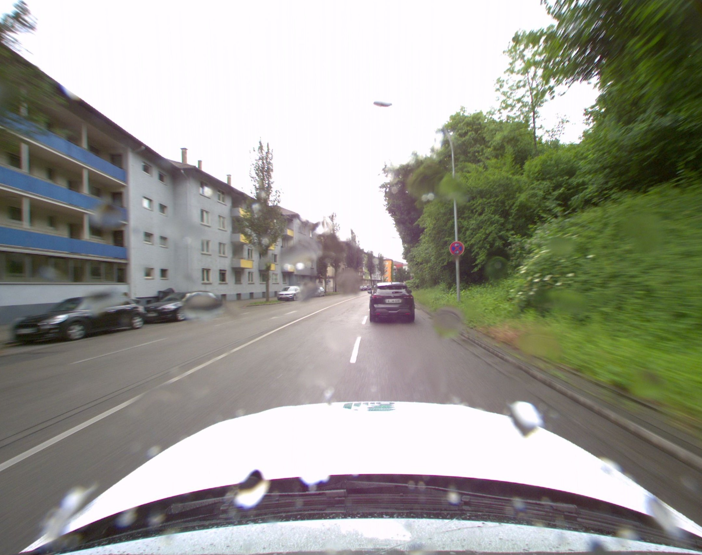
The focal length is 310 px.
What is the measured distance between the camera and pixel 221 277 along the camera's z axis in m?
33.2

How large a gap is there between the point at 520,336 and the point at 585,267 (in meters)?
2.66

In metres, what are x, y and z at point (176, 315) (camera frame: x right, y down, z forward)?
(-8.40, 1.81, 15.63)

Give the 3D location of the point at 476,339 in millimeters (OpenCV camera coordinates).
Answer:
(3227, 1559, 7884)

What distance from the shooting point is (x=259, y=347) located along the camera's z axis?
7880 millimetres

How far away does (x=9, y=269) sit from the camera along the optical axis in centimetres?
1602

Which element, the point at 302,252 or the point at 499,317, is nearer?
the point at 499,317

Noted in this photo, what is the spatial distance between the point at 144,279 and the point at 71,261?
488 cm

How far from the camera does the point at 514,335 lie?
263 inches

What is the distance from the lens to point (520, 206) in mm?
17604

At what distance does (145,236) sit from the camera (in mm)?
25503

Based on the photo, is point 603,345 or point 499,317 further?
point 499,317

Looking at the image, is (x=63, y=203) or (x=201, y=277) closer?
(x=63, y=203)

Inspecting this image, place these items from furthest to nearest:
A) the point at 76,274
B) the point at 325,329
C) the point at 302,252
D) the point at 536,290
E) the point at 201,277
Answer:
the point at 302,252 > the point at 201,277 > the point at 76,274 > the point at 325,329 > the point at 536,290

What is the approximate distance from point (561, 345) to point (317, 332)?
678cm

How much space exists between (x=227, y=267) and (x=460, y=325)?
93.5 feet

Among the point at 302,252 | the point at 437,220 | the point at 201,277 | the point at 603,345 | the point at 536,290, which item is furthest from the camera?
the point at 302,252

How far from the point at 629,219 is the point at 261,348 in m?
10.7

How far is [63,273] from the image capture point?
1897 centimetres

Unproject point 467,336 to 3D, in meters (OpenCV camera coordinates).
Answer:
(3.26, 1.63, 8.66)

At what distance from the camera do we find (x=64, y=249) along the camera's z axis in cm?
1763

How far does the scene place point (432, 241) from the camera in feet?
65.9

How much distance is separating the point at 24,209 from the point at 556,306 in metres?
24.2
